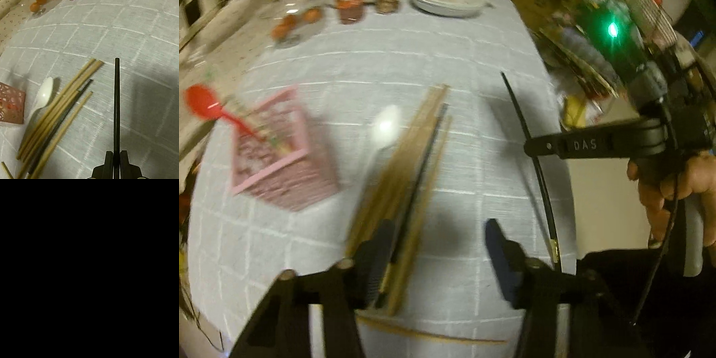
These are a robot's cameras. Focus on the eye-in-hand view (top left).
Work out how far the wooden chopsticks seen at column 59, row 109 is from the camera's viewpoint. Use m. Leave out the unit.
0.206
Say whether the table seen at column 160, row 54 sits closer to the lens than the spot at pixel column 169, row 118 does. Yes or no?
no
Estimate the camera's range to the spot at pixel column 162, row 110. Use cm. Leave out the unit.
14.5
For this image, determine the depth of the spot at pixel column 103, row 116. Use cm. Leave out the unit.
17.4
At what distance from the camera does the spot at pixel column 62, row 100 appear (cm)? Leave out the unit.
20.9
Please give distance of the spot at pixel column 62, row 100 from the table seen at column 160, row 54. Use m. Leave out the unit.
0.162
